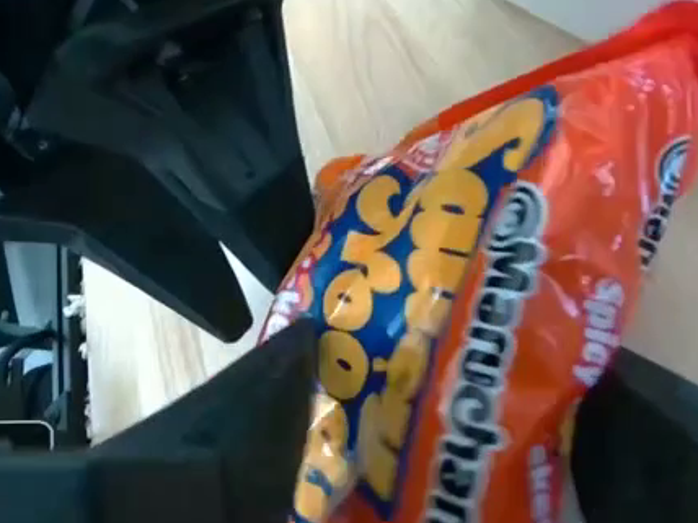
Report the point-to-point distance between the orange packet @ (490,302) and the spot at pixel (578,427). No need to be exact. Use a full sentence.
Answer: In the real scene, the orange packet @ (490,302) and the spot at pixel (578,427) are separated by 3 cm, point to point.
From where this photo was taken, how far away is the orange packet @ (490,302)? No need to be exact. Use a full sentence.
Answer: By my estimate, the orange packet @ (490,302) is 8 cm from the camera.
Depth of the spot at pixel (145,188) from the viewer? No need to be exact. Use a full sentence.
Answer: The range from the camera to the spot at pixel (145,188) is 15 cm.
